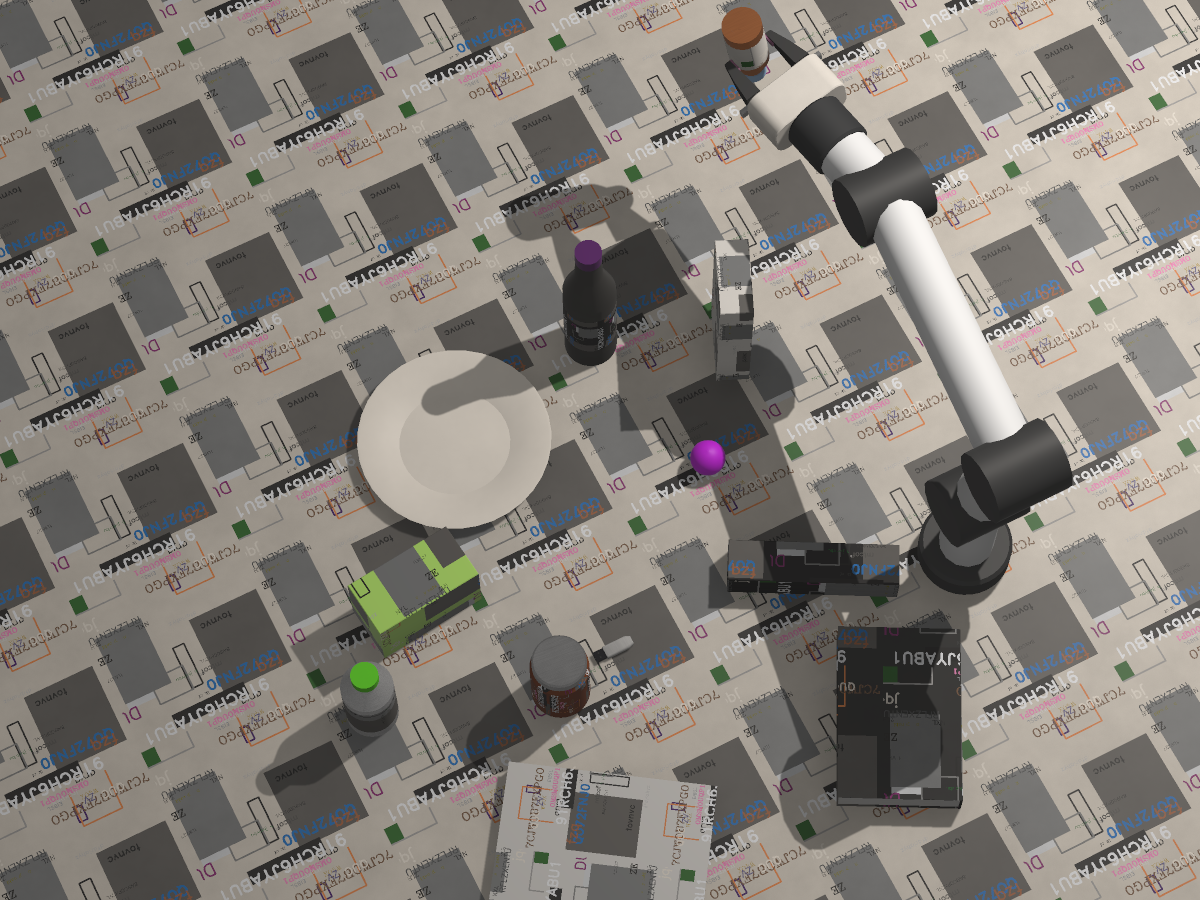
For this image, is the ball @ <707, 457> less than 6.7 feet away from the camera? No
Depth to the book @ <899, 717>, please. Give it in feet. Roughly is fine. Tell me briefly. Close to 12 feet.
How distant is the book @ <899, 717> from the surface at <427, 555> in feet? Roughly is fine. Tell me briefly. About 2 feet.
